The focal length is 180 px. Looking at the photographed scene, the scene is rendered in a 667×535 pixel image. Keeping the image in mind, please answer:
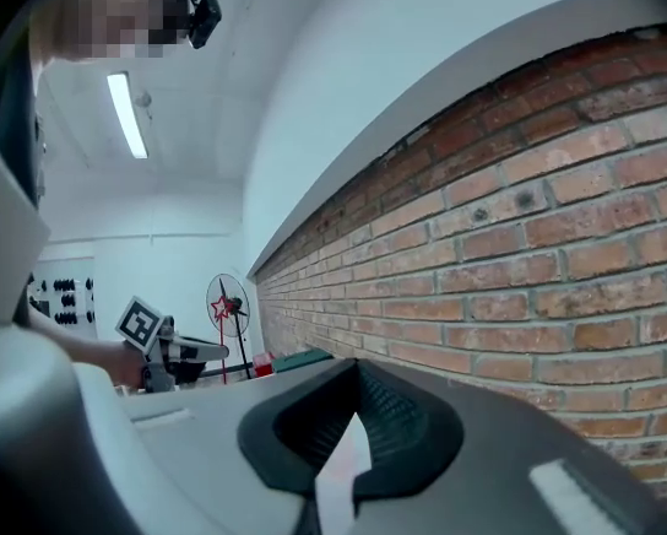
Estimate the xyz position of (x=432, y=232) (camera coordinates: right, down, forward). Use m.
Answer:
(0.215, -0.078, 0.367)

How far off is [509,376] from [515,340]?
7.3cm

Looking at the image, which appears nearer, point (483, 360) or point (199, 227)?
point (483, 360)

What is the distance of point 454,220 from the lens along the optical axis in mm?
321

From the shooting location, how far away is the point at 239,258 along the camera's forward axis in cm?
284.0

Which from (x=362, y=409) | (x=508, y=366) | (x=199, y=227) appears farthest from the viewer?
(x=199, y=227)

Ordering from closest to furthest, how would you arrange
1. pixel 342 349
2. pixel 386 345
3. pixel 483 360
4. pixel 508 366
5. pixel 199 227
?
pixel 508 366 < pixel 483 360 < pixel 386 345 < pixel 342 349 < pixel 199 227

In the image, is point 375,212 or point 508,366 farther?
point 375,212

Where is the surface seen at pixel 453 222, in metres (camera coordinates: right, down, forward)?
(0.240, -0.093, 0.323)

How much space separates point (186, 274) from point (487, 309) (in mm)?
3283

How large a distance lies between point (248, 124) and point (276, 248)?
1.75m

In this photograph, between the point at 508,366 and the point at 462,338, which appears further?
the point at 462,338

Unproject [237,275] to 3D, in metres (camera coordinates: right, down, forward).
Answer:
(-1.512, 0.120, 2.788)

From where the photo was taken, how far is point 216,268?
8.729 ft

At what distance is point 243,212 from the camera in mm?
2757

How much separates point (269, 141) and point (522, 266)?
5.143 feet

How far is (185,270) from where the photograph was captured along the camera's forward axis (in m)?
2.43

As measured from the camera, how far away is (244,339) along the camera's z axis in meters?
2.60

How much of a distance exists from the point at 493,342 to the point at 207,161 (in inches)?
137.74

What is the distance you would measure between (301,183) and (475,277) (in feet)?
2.00

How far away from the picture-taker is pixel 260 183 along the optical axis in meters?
1.42

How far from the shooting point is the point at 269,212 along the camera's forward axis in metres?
1.09

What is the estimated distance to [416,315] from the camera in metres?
0.41
